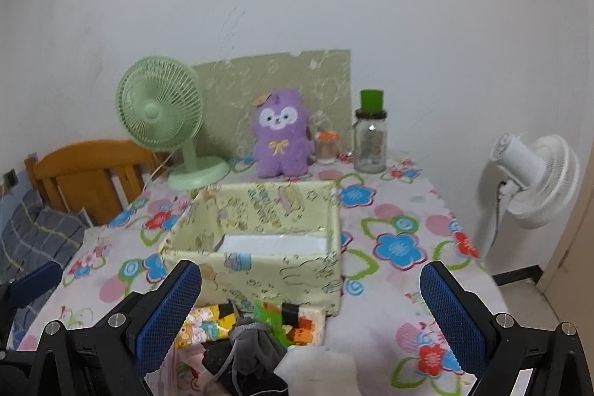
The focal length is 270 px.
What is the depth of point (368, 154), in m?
0.578
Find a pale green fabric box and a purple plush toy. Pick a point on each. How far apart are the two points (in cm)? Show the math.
Pale green fabric box: pixel (260, 237), depth ≈ 39.8 cm
Purple plush toy: pixel (281, 133), depth ≈ 59.1 cm
Gap in the image plane ≈ 19.9 cm
Depth gap = 59.1 − 39.8 = 19.3 cm
Total distance = √(gap in the image plane² + depth gap²) = √(19.9² + 19.3²) = 27.7 cm
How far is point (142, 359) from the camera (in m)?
0.054
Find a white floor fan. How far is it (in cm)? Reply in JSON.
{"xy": [536, 176], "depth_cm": 51.8}
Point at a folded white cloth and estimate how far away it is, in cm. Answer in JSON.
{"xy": [324, 387], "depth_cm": 17.0}
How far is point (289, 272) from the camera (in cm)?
24.1
